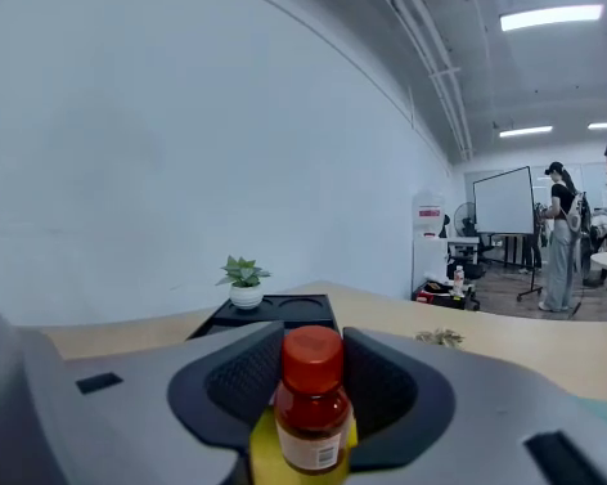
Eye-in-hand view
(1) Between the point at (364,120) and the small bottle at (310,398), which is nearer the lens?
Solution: the small bottle at (310,398)
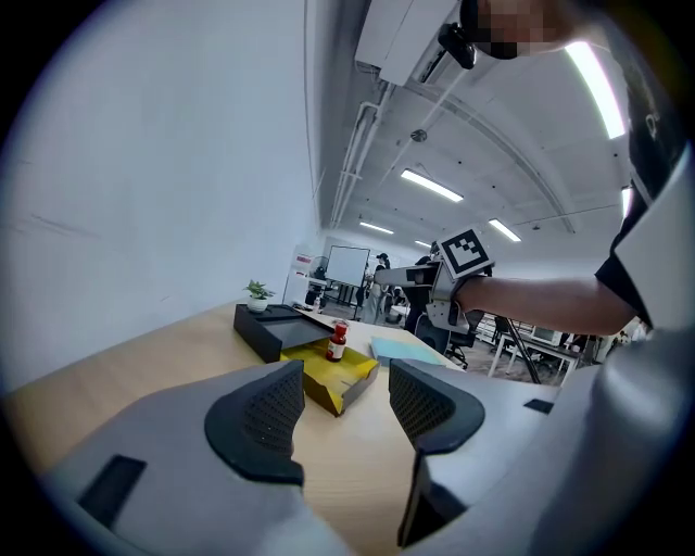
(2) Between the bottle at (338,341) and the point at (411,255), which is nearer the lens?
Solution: the bottle at (338,341)
